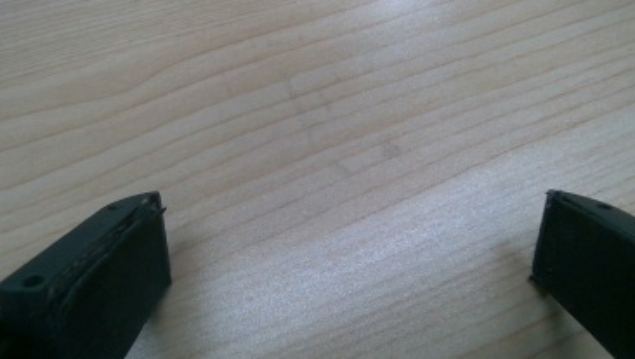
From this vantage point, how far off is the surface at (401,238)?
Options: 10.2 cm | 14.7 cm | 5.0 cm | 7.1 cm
10.2 cm
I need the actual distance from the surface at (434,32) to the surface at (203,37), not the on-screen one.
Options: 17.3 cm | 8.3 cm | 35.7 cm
8.3 cm
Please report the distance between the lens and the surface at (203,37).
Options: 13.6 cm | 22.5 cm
13.6 cm
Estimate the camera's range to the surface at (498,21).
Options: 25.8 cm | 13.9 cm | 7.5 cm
13.9 cm
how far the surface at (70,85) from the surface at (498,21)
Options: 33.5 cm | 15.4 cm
15.4 cm
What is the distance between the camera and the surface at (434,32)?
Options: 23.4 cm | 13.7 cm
13.7 cm
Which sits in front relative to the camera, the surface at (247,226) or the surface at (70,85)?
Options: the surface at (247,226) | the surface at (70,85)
the surface at (247,226)
